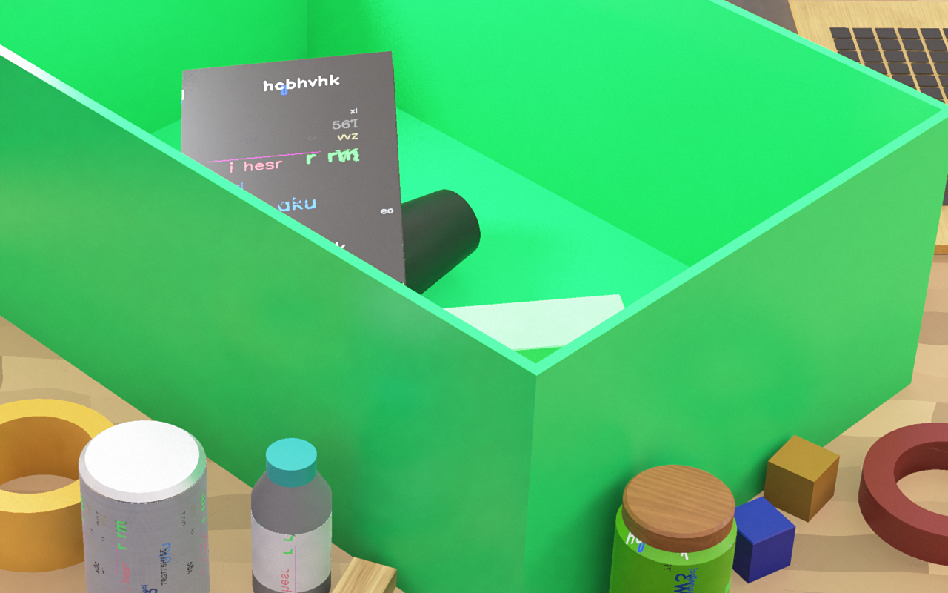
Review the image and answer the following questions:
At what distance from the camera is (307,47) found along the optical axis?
2085 mm

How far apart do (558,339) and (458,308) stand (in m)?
0.071

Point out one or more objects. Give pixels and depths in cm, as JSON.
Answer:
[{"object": "bottle", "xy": [291, 522], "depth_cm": 152.7}, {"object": "jar", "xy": [674, 533], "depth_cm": 148.1}]

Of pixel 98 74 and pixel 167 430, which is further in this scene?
pixel 98 74

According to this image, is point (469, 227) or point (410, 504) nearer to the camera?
point (410, 504)

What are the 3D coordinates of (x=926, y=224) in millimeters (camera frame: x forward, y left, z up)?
(1686, -294, 47)

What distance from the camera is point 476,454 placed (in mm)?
1475

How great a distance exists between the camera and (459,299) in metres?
1.832

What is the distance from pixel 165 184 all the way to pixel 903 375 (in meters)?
0.527

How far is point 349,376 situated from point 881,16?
808 mm

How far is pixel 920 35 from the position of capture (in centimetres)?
214.3

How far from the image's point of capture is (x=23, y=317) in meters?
1.778

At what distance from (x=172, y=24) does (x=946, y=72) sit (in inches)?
24.64

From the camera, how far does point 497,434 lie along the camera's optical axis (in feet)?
4.768

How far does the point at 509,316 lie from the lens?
1688mm

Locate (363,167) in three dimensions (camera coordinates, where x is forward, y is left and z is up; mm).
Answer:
(1790, 77, 89)

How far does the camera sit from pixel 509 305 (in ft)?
5.570

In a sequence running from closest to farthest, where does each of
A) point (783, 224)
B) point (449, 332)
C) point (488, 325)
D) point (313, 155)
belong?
1. point (449, 332)
2. point (783, 224)
3. point (488, 325)
4. point (313, 155)
